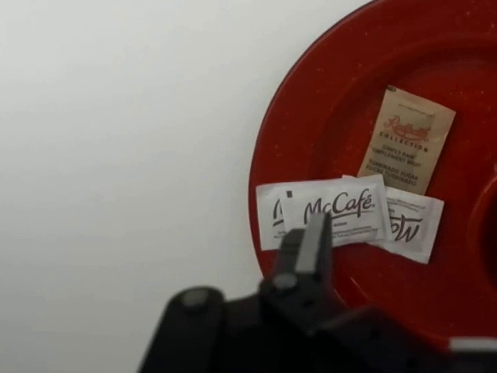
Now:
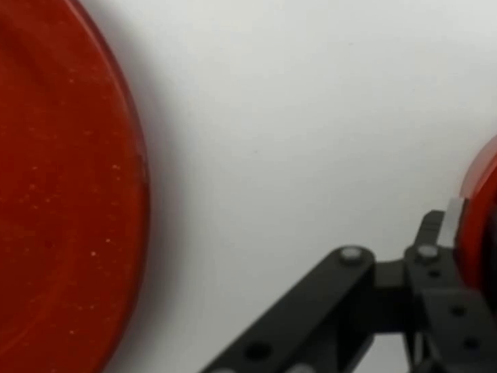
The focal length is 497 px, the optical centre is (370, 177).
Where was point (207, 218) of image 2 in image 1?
out of view
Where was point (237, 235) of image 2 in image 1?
out of view
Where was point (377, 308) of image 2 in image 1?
on the gripper
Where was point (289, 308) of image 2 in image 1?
on the gripper
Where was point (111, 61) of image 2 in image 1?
out of view
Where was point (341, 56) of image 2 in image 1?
out of view
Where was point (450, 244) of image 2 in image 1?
on the gripper
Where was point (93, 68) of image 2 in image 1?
out of view
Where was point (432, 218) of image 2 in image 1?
on the gripper
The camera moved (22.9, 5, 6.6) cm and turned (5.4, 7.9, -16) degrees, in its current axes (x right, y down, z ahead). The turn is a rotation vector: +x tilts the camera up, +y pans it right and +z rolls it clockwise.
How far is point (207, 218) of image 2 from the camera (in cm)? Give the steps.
Match in image 1: out of view, so can't triangulate
Depth by eye: about 22.5 cm
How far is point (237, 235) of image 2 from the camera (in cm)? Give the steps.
Match in image 1: out of view, so can't triangulate
Depth by eye: about 22.4 cm
